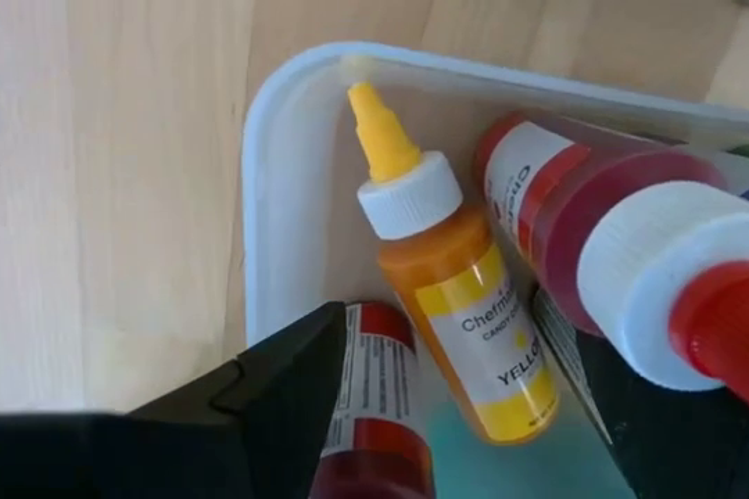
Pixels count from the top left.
With scissors working down from the picture's top, which of the red bottle @ (559, 167) or the small yellow bottle @ (440, 258) do they reach first? Answer: the red bottle
A tray lid slides in from the camera's right side. Which is hidden first: the small yellow bottle @ (440, 258) or the red bottle @ (559, 167)? Answer: the red bottle
Would the red bottle @ (559, 167) have a smaller row number than the small yellow bottle @ (440, 258) in an image array where row 0 is the top? Answer: yes
A sideways reach starts at the small yellow bottle @ (440, 258) and ends at the red bottle @ (559, 167). Which image direction is that, right or left? Answer: right
